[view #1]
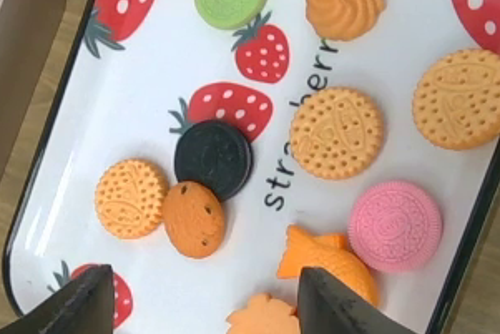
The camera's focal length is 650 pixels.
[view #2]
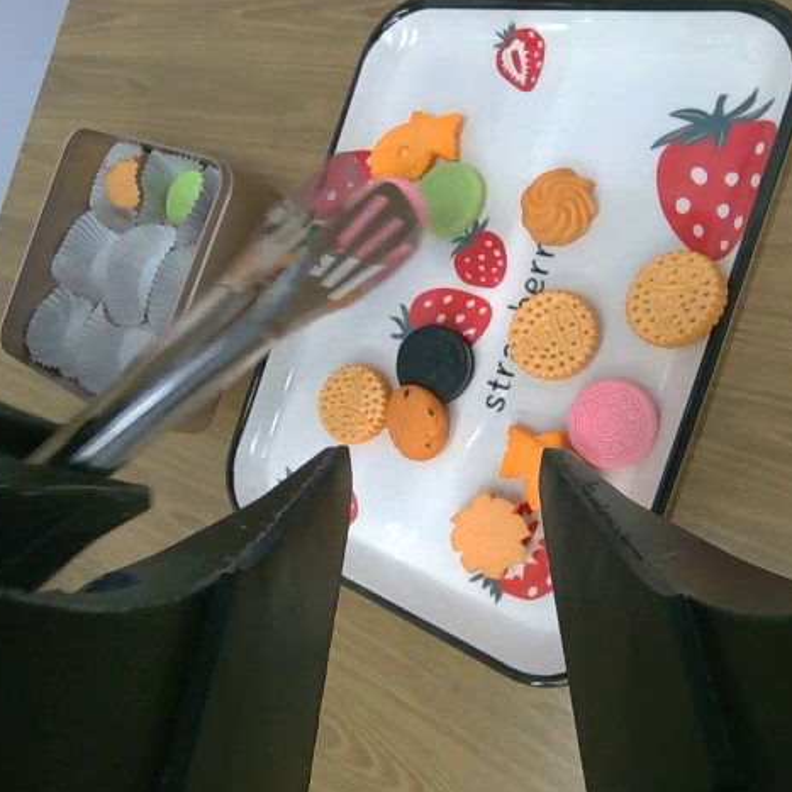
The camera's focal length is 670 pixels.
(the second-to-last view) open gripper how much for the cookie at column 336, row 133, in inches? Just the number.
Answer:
1.9
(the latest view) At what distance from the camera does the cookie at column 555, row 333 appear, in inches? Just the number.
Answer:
13.4
